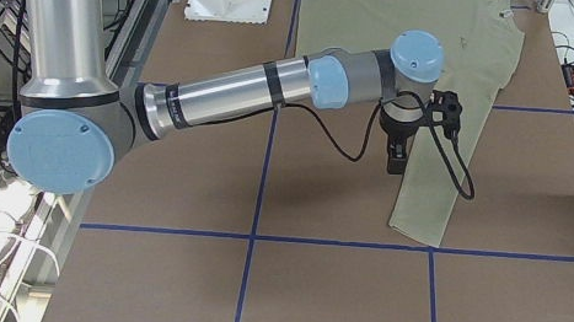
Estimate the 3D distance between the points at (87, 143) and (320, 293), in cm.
58.5
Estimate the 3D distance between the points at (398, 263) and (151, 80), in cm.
83.0
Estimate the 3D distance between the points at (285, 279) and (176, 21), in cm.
86.5
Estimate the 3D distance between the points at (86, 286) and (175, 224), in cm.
21.0
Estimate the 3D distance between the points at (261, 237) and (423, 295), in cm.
37.3
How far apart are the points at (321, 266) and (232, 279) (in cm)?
19.0
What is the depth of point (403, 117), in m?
0.735
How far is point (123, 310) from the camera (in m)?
0.933
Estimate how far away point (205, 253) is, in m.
1.001
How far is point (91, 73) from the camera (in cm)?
59.4
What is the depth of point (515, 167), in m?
1.123
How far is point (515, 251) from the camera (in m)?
1.004
